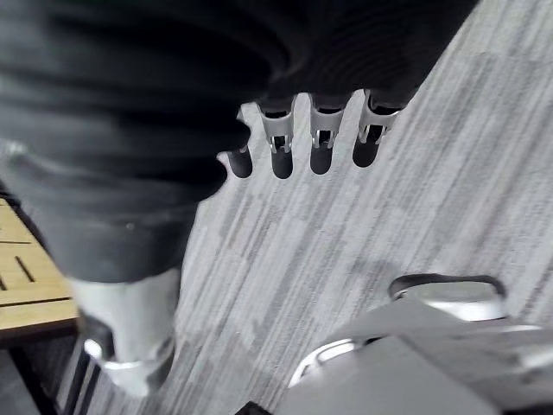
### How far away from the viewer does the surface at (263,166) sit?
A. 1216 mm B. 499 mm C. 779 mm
C

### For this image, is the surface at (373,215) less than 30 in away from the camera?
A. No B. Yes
B

